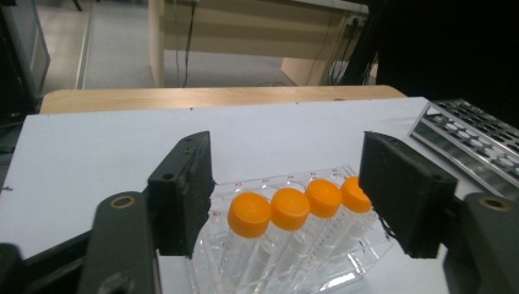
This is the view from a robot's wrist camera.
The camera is 22.6cm above the table.
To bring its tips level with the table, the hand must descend 15.9cm.
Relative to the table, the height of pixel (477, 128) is 7.3cm.
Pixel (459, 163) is 1.7cm above the table.
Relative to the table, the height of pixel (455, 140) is 4.1cm.
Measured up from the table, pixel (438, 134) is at 3.1cm.
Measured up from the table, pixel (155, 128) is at 0.0cm.
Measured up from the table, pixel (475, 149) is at 4.6cm.
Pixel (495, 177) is 2.9cm above the table.
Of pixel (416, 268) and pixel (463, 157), pixel (416, 268) is lower.
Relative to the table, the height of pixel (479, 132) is 7.2cm.
